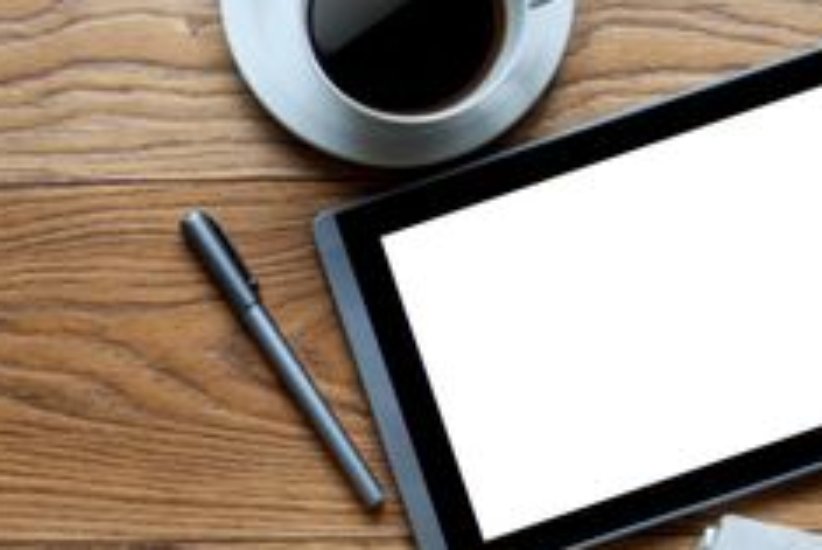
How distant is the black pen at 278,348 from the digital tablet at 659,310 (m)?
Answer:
about 0.160 m
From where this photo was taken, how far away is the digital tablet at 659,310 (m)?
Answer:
about 1.134 m
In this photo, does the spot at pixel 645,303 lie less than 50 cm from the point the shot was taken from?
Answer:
no
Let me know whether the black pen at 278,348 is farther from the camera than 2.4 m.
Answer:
no
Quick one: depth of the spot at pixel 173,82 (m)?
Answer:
about 1.149 m
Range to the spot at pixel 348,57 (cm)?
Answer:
about 110.3 cm
